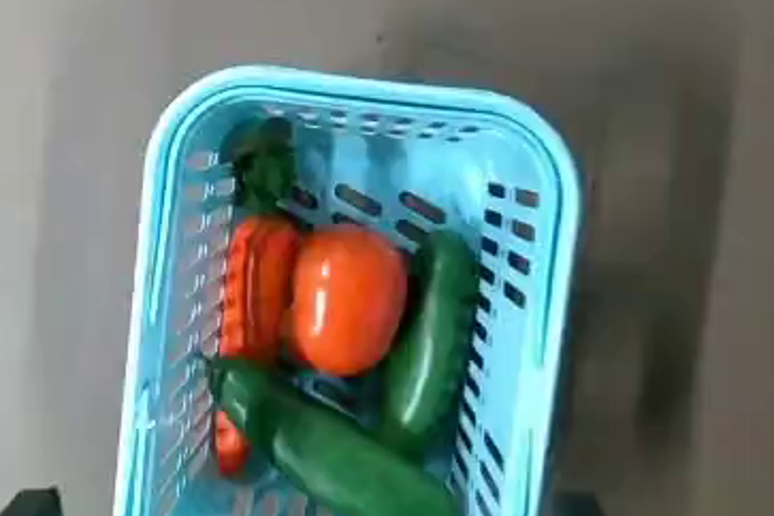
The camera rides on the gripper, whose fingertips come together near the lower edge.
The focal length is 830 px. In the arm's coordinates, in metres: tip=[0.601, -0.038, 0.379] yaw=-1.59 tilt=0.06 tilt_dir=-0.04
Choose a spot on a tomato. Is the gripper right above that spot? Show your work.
Tomato: pixel (350, 297)
Going straight down, the gripper lands at: (345, 277)
Gap right in the picture ≈ 0.002 m
Gap up in the picture ≈ -0.011 m
Picture right, in the arm's axes = (cos(yaw), sin(yaw)) = (cos(-1.59), sin(-1.59)) = (-0.019, -1.000)
Picture up, in the arm's axes = (-sin(yaw), cos(yaw)) = (1.000, -0.019)
Move = gap right × picture right + gap up × picture up = 0.002 × (-0.019, -1.000) + (-0.011) × (1.000, -0.019) = (-0.011, -0.002) m
Target = tip + move = (0.601, -0.038) + (-0.011, -0.002) = (0.590, -0.040) m
Length of the move = √((-0.011)² + (-0.002)²) = 0.011 m
Lined up (within 0.02 m)? 0.011 < 0.02, so yes
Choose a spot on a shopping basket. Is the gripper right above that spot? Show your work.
Shopping basket: pixel (527, 333)
Going straight down, the gripper lands at: (345, 277)
Gap right in the picture ≈ 0.088 m
Gap up in the picture ≈ -0.019 m
Picture right, in the arm's axes = (cos(yaw), sin(yaw)) = (cos(-1.59), sin(-1.59)) = (-0.019, -1.000)
Picture up, in the arm's axes = (-sin(yaw), cos(yaw)) = (1.000, -0.019)
Move = gap right × picture right + gap up × picture up = 0.088 × (-0.019, -1.000) + (-0.019) × (1.000, -0.019) = (-0.021, -0.088) m
Target = tip + move = (0.601, -0.038) + (-0.021, -0.088) = (0.580, -0.126) m
Length of the move = √((-0.021)² + (-0.088)²) = 0.090 m
Lined up (within 0.02 m)? 0.090 ≥ 0.02, so no
